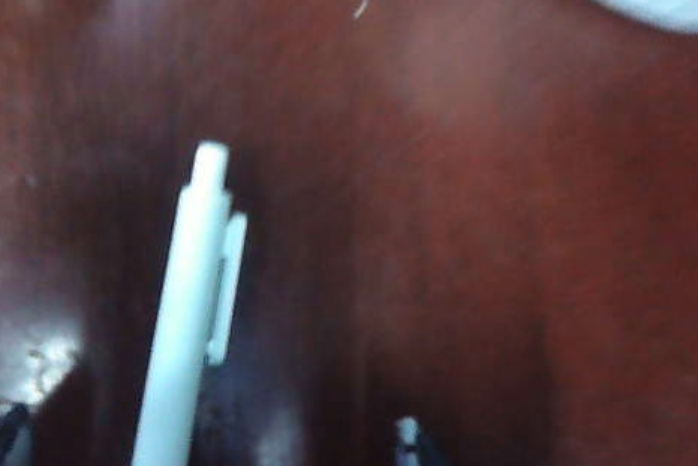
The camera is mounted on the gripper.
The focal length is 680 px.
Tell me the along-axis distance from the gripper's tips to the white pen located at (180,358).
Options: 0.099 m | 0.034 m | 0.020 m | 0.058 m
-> 0.020 m
